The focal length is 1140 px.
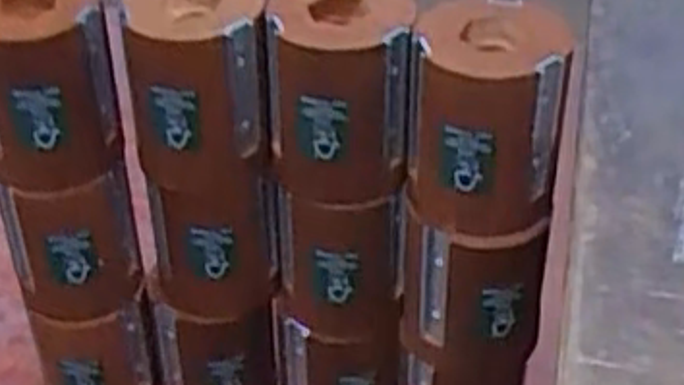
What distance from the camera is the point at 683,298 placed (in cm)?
50.8

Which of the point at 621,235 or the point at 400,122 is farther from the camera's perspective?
the point at 400,122

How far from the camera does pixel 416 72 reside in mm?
565

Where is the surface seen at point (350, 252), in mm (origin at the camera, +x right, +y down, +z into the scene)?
(5, 33, 627)

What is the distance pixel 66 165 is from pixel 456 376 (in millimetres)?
255

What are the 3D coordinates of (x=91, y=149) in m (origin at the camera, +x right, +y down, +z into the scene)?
(-0.141, -0.024, 0.636)

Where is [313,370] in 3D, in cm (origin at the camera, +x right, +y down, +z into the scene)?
(-1.7, 11.0, 70.5)

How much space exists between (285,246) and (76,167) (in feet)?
0.42

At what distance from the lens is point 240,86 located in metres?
0.60

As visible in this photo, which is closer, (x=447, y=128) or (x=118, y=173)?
(x=447, y=128)

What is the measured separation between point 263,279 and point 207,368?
0.07m

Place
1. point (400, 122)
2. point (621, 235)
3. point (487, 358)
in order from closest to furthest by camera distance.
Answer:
point (621, 235) < point (400, 122) < point (487, 358)

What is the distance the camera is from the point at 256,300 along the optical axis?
27.55 inches

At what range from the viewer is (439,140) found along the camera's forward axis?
22.72 inches

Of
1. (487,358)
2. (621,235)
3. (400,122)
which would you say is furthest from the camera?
(487,358)

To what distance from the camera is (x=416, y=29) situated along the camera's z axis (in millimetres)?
570

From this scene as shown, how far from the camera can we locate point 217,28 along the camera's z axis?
1.917 ft

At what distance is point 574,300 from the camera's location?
50.8 cm

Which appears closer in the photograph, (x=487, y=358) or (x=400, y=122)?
(x=400, y=122)

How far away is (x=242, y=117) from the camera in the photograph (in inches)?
23.90

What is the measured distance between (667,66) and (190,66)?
0.863ft

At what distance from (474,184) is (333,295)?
0.396ft

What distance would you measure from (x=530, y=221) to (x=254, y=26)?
0.18m
